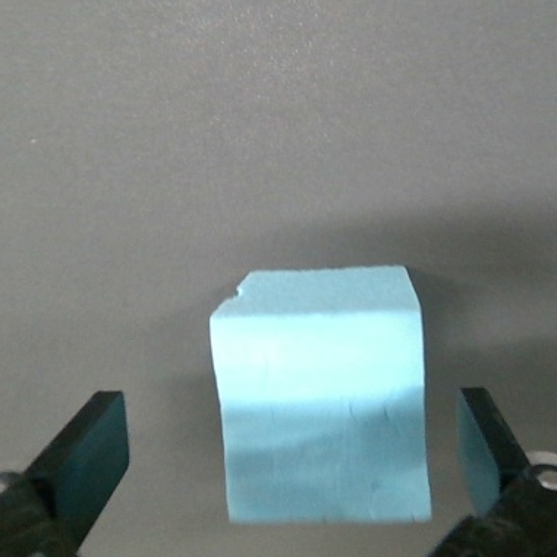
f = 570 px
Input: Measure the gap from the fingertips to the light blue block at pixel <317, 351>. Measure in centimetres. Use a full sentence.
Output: The gap between the jaw tips and the light blue block at pixel <317, 351> is about 3.5 centimetres.
